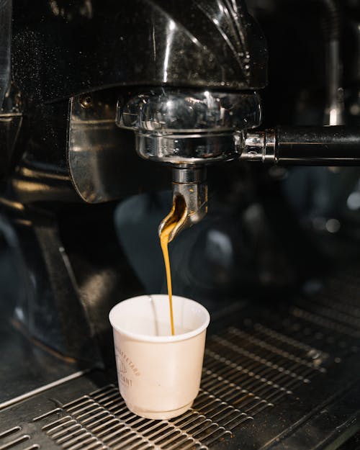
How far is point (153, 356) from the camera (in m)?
0.498
